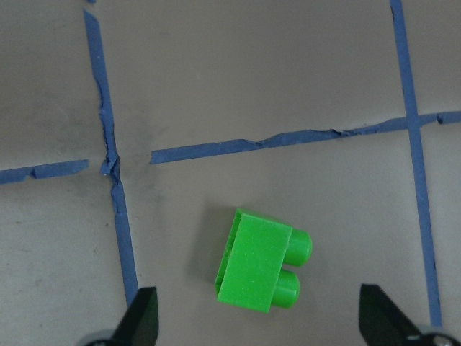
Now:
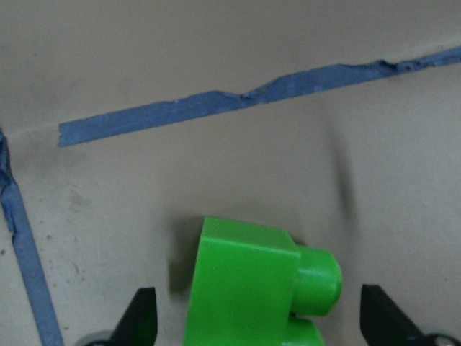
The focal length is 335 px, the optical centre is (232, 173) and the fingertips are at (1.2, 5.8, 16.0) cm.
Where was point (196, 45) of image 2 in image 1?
[232, 111]
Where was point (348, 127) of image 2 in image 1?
[314, 164]
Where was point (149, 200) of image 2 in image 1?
[199, 197]
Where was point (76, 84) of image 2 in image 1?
[164, 130]
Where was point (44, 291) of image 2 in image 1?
[130, 251]
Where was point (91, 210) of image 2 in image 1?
[164, 202]
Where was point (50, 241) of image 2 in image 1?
[137, 219]
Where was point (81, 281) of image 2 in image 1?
[153, 245]
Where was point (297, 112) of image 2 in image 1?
[286, 154]
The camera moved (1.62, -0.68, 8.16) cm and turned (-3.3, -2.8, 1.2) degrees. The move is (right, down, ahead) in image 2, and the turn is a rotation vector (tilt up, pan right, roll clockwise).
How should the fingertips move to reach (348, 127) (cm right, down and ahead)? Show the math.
In image 1: (314, 164)
Lens distortion: small
Corrected for the turn = (314, 164) rotated by (3.3, 2.8, -1.2) degrees = (331, 142)
Disparity in x = 331 − 348 = -17 px
Pixels from centre = 331 − 232 = 99 px
Depth = (focal length × move right − pixels from centre × move ahead) / disparity = (335 × 1.62 − 99 × 8.16) / (-17) = (542.7 − 807.84) / (-17) = -265.14 / (-17) = 15.6 cm
Right of the camera = (x − centre x) × depth / focal length = (348 − 232) × 15.6 / 335 = 5.4 cm
Down from the camera = (y − centre y) × depth / focal length = (127 − 173) × 15.6 / 335 = -2.1 cm
From the fingertips = (right, down, depth) − fingertips = (5.4, -2.1, 15.6) − (1.2, 5.8, 16.0) = (4.2, -7.9, -0.4) cm
Between the fingers? no
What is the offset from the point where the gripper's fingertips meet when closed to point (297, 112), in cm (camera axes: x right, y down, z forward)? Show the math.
In image 1: (286, 154)
Lens distortion: too large to triangulate
Estimated depth ≈ 14.8 cm
Right of the camera = (x − centre x) × depth / focal length = (297 − 232) × 14.8 / 335 = 2.9 cm
Down from the camera = (y − centre y) × depth / focal length = (112 − 173) × 14.8 / 335 = -2.7 cm
From the fingertips = (right, down, depth) − fingertips = (2.9, -2.7, 14.8) − (1.2, 5.8, 16.0) = (1.7, -8.5, -1.2) cm
Between the fingers? no
